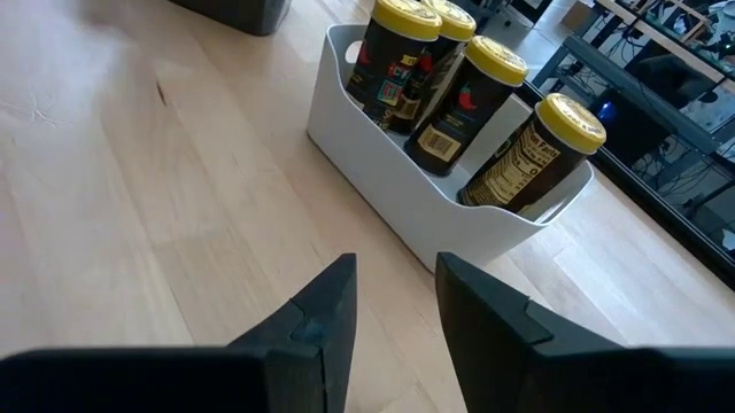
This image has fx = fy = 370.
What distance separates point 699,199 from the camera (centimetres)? 278.9 centimetres.
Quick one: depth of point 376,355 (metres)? 0.209 metres.
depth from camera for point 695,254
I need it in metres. 0.443 metres.
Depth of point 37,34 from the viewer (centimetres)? 26.5 centimetres.
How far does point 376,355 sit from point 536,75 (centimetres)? 352.8 centimetres.
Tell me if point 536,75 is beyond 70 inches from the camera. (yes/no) Yes.
